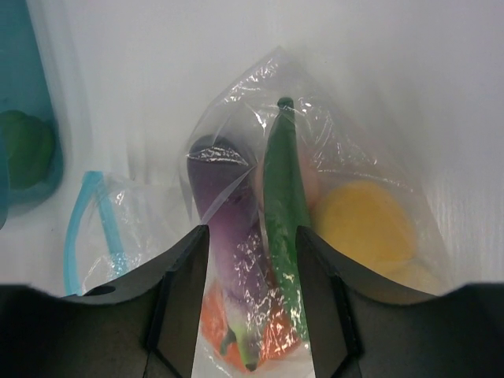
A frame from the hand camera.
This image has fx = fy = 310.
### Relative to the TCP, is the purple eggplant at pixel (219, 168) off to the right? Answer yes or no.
no

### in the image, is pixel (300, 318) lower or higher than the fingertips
lower

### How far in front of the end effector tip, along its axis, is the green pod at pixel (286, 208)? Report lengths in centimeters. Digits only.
2.9

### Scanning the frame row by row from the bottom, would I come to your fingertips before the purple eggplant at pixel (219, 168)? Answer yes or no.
yes

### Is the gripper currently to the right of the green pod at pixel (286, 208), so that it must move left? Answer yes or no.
no

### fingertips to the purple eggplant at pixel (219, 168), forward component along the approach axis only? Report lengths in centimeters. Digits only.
6.0

